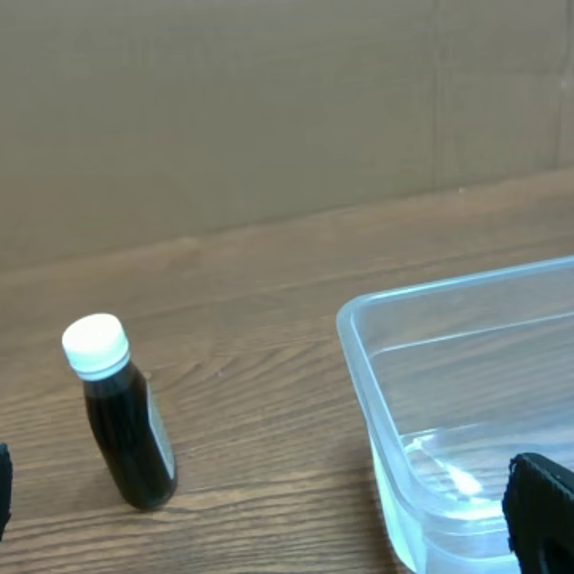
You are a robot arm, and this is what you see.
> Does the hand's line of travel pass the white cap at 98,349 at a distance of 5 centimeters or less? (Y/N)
N
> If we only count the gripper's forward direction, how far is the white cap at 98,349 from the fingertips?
14.0 centimeters in the pointing direction.
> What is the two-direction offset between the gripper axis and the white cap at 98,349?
Shift 7.7 centimeters to the left and 6.4 centimeters down.
